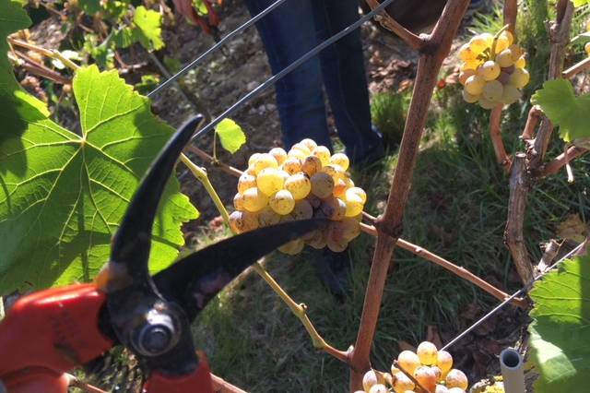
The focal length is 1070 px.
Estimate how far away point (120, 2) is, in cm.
165.5
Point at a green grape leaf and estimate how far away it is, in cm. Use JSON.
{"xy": [148, 28], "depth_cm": 158.5}
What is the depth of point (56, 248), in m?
0.78
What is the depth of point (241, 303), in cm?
136.2
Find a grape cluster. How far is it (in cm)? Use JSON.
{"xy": [300, 195], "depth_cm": 71.1}
